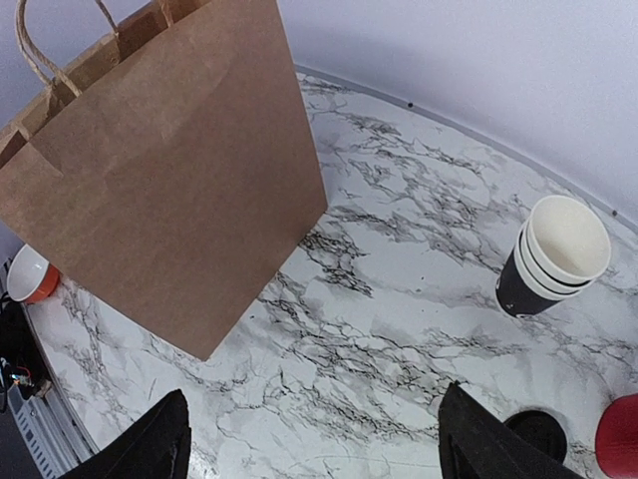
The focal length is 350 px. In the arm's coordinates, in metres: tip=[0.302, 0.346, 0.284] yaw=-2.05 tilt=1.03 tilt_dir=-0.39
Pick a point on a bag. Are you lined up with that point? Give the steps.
Bag: at (160, 177)
Going straight down, the gripper lands at: (349, 427)
Offset right in the image ≈ -0.117 m
Offset up in the image ≈ 0.156 m
Image right, in the arm's axes = (cos(yaw), sin(yaw)) = (cos(-2.05), sin(-2.05)) = (-0.461, -0.887)
Image up, in the arm's axes = (-sin(yaw), cos(yaw)) = (0.887, -0.461)
Move = offset right · image right + offset up · image up = -0.117 · (-0.461, -0.887) + 0.156 · (0.887, -0.461) = (0.192, 0.032) m
Target = tip + move = (0.302, 0.346) + (0.192, 0.032) = (0.494, 0.378) m
Distance to move = √(0.192² + 0.032²) = 0.195 m
Lined up (within 0.02 m)? 0.195 ≥ 0.02, so no
